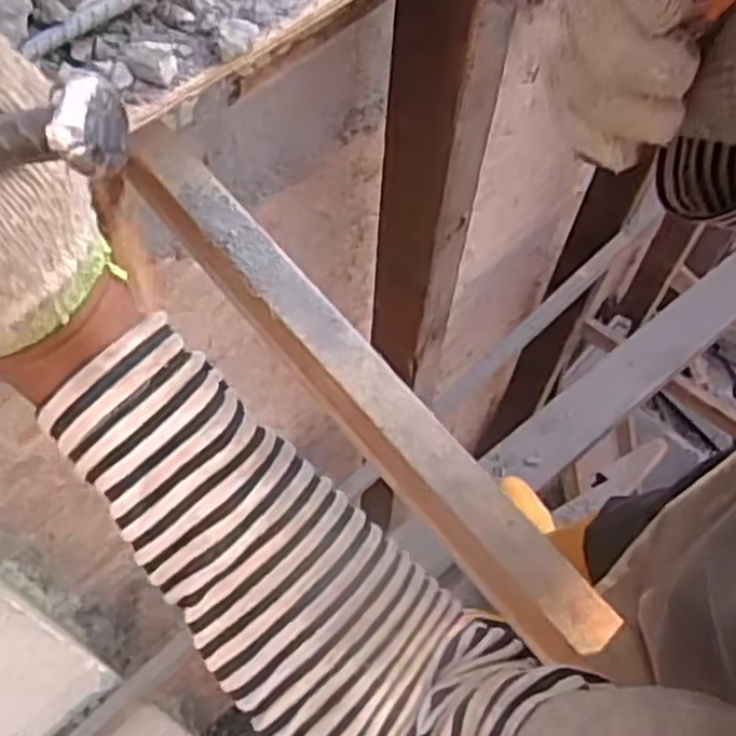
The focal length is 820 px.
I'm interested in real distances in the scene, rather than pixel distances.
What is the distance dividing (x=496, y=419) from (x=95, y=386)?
225.2cm

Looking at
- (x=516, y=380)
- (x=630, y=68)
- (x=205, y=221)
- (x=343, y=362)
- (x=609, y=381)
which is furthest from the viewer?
(x=516, y=380)

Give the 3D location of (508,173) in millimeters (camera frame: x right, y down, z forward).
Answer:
(267, -368, 1578)

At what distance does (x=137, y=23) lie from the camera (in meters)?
0.525

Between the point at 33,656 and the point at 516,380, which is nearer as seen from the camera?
the point at 33,656

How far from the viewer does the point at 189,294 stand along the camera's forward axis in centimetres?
106.6

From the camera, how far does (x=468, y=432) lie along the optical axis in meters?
2.418

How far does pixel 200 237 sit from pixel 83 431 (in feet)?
1.229

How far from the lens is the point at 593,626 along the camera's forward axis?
485 mm

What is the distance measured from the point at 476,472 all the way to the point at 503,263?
4.892 feet

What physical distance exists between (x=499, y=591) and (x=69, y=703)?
1.050 metres

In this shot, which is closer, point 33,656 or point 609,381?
point 33,656

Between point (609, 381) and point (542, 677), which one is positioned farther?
point (609, 381)

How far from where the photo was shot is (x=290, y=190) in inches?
42.75

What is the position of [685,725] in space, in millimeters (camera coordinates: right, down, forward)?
(90, 101, 228)

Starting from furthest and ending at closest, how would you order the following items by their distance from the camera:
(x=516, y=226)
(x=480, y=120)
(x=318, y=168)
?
(x=516, y=226) > (x=318, y=168) > (x=480, y=120)

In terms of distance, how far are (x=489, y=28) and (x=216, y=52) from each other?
0.436 m

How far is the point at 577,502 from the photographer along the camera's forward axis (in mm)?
1438

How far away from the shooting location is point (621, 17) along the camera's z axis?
10.15 inches

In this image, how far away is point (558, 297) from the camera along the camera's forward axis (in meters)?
1.673

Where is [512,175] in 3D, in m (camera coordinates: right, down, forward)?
(0.276, -0.368, 1.596)

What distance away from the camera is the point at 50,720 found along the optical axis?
1279 millimetres

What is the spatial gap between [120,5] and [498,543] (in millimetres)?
399
